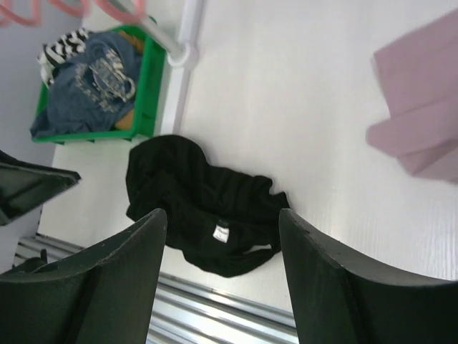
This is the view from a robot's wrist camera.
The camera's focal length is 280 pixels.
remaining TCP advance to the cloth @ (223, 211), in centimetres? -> 13.7
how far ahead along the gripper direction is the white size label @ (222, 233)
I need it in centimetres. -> 10.4
